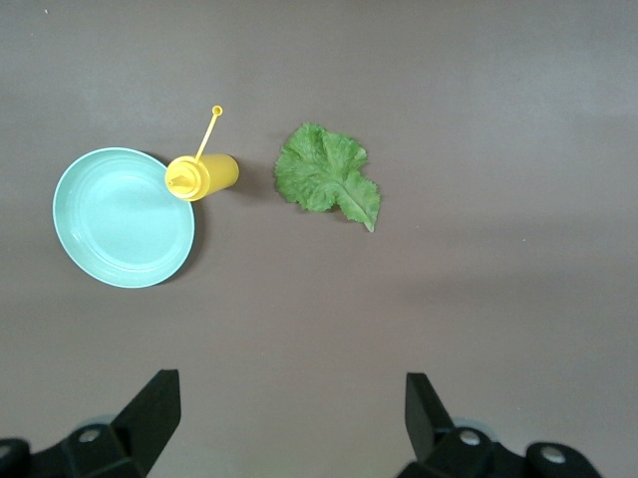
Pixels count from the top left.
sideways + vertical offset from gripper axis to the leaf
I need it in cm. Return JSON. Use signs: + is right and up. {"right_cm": 0.9, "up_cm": 10.4}
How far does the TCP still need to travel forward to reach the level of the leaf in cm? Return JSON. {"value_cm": 38.4}
